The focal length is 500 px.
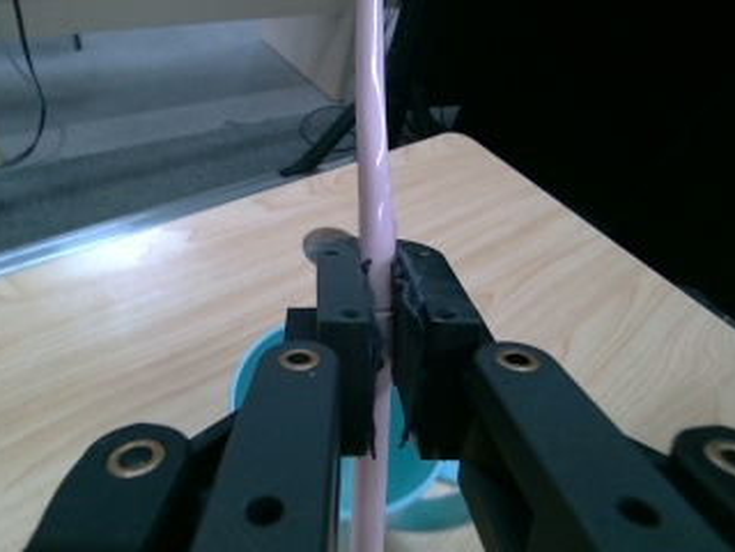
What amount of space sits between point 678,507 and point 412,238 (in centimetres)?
38.7

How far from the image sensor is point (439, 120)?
64.75 inches

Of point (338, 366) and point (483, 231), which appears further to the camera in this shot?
point (483, 231)

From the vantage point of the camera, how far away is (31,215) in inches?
45.47

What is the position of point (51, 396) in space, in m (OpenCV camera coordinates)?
(-0.178, 0.068, 0.266)

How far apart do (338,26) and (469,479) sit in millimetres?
1916

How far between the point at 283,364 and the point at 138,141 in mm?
1587

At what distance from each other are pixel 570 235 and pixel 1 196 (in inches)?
51.52

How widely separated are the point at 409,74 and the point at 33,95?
1.165 metres

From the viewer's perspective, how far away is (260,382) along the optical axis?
6.7 cm

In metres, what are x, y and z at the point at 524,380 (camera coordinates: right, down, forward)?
(0.021, 0.014, 0.070)

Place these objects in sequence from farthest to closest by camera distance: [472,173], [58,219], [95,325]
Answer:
[58,219], [472,173], [95,325]

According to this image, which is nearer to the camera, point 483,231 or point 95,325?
point 95,325

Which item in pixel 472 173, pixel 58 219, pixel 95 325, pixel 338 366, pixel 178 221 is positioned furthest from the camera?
pixel 58 219

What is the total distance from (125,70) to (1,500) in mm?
1816

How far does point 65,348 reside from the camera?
0.287 metres

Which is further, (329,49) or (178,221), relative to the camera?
(329,49)

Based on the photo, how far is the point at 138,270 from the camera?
34.1 cm

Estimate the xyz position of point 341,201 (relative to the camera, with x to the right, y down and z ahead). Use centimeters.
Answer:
(-2.4, -6.7, 44.6)

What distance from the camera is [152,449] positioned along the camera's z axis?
58mm

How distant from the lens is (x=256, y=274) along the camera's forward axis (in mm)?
364

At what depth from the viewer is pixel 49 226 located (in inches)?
45.06

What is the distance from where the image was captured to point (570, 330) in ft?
1.328
